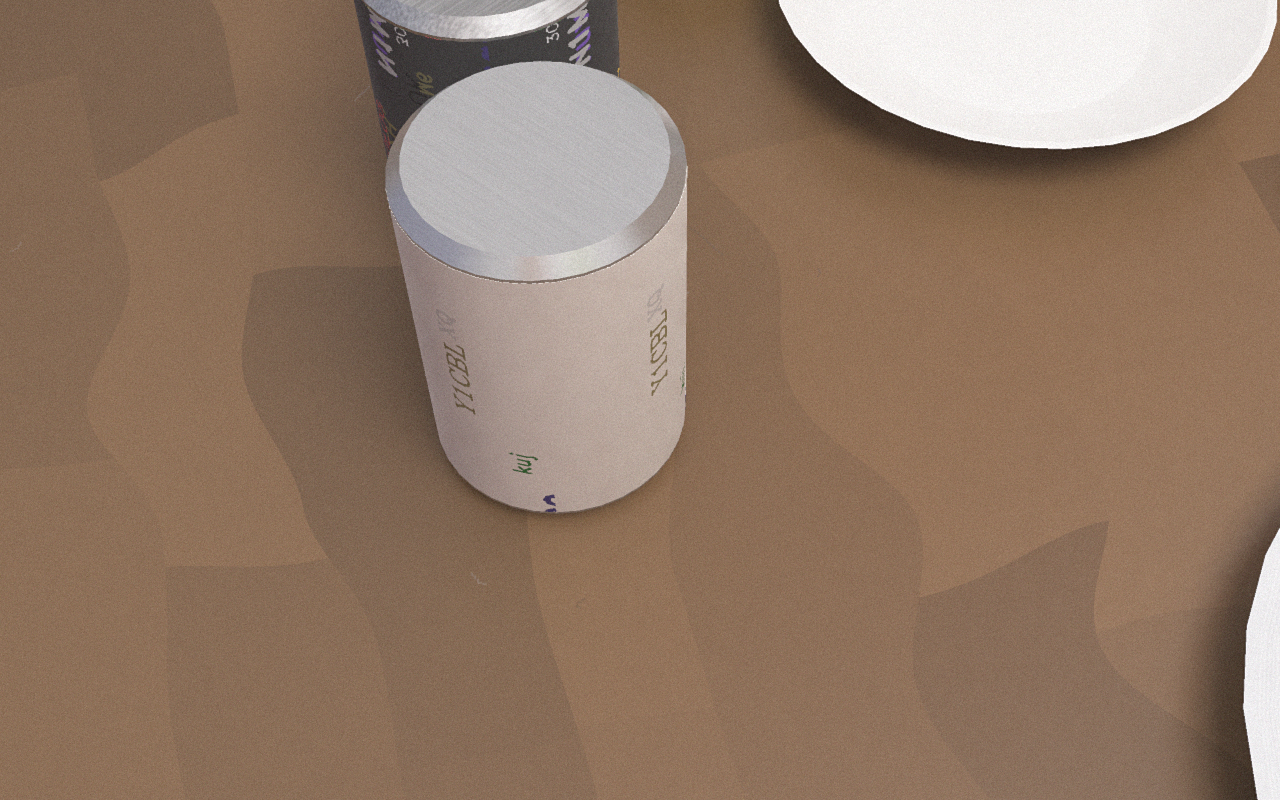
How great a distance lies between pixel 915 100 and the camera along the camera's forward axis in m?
0.533

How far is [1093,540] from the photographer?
44.4 cm

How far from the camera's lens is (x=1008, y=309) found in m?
0.493

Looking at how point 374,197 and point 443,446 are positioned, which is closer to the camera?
point 443,446

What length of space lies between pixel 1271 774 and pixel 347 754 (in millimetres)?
230

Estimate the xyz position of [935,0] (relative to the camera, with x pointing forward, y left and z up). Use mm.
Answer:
(573, -107, 145)

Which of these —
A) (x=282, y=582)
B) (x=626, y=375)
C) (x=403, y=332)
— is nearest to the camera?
(x=626, y=375)

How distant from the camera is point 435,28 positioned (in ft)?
1.362

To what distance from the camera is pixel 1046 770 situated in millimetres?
404

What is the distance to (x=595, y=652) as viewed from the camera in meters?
0.427

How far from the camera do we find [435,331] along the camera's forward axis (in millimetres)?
399

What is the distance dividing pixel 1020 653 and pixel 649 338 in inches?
5.20

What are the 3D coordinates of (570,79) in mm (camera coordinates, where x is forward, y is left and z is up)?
(399, 18, 81)

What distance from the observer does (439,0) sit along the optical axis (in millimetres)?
418

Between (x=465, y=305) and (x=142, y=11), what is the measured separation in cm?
27.8

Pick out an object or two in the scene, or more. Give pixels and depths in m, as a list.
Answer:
- can (547,280): 0.366 m

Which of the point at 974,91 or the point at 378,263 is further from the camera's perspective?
the point at 974,91

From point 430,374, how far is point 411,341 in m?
0.068
